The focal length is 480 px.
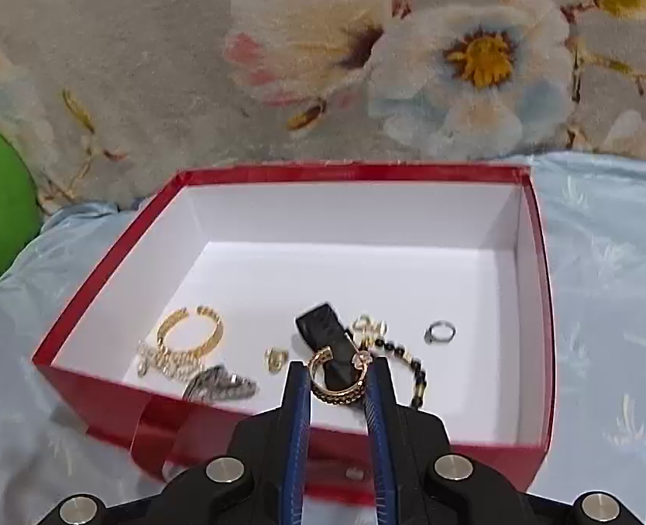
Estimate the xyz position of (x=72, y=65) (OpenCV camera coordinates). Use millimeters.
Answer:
(-300, -233, 481)

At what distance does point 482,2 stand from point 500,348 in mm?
307

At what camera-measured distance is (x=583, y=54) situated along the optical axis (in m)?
0.396

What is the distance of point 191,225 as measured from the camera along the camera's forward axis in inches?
18.97

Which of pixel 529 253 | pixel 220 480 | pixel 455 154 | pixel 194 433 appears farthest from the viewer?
pixel 455 154

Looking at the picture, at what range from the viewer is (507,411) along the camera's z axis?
29.9 cm

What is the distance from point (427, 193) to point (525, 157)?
0.184 m

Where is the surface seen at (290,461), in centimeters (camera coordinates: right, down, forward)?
(-0.6, 3.6, 8.1)

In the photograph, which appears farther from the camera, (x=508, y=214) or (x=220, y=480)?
(x=508, y=214)

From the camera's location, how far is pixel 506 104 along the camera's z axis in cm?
45.4

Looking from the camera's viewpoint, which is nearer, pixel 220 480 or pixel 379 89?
pixel 220 480

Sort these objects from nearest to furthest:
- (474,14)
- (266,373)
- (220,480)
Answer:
(220,480) < (266,373) < (474,14)

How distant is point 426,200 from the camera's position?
404 millimetres

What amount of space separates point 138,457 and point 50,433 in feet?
0.502

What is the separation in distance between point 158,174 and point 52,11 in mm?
256

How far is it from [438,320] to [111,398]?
0.249 meters

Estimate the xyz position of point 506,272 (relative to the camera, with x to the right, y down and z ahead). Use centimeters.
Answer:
(15.9, 0.9, 39.6)

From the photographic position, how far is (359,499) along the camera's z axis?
0.271 metres

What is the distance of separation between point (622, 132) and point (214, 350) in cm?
47.8

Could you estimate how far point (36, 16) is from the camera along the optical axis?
17.08 inches

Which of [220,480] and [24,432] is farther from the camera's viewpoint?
[24,432]

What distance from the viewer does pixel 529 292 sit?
0.326 m

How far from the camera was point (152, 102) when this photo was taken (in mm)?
515
